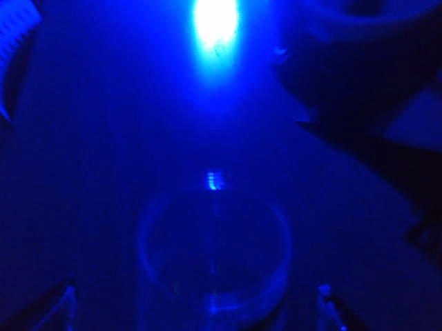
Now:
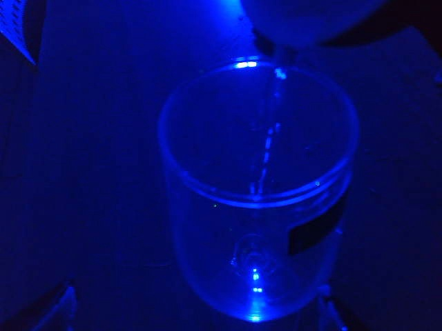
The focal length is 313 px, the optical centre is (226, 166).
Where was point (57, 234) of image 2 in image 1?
[13, 297]
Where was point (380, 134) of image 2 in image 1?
[332, 211]
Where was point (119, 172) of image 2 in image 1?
[85, 234]
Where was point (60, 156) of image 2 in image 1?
[25, 213]
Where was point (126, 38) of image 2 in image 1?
[105, 101]
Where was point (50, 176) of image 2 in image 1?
[12, 234]
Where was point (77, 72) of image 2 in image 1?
[53, 129]
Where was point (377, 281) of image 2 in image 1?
out of view
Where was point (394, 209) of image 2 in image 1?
[343, 285]
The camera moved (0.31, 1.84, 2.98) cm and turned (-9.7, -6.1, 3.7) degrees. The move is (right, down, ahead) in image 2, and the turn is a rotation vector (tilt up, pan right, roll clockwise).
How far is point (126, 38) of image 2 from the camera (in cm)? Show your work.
In image 1: (105, 101)
Lens distortion: small
Corrected for the turn = (105, 101) rotated by (9.7, 6.1, -3.7) degrees = (132, 54)
Disparity in y = 54 - 38 = 16 px
Pixels from centre = 54 - 166 = -112 px
Depth = (focal length * move down - pixels from centre * move ahead) / disparity = (313 * 1.84 - (-112) * 2.98) / 16 = (575.92 - (-333.76)) / 16 = 909.68 / 16 = 56.9 cm
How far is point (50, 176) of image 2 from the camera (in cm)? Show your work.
In image 1: (12, 234)
Lens distortion: small
Corrected for the turn = (12, 234) rotated by (9.7, 6.1, -3.7) degrees = (65, 189)
Disparity in x = 65 - 50 = 15 px
Pixels from centre = 65 - 226 = -161 px
Depth = (focal length * move right - pixels from centre * move ahead) / disparity = (313 * 0.31 - (-161) * 2.98) / 15 = (97.03 - (-479.78)) / 15 = 576.81 / 15 = 38.5 cm
